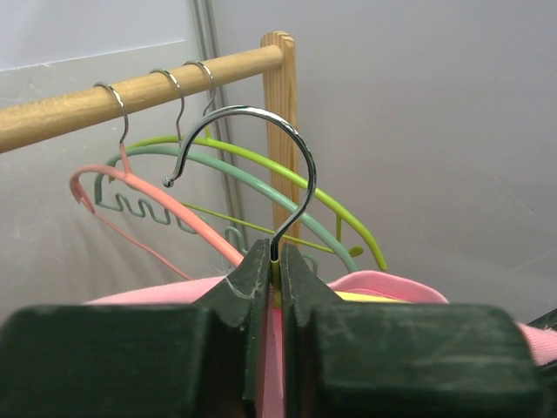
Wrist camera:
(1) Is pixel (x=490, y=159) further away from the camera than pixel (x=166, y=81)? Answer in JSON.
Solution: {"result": true}
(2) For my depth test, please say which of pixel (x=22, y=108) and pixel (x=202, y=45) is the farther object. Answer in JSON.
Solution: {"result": "pixel (x=202, y=45)"}
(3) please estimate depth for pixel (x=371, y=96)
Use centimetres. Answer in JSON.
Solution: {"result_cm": 57.5}
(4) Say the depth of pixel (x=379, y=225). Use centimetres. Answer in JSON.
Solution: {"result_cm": 68.6}
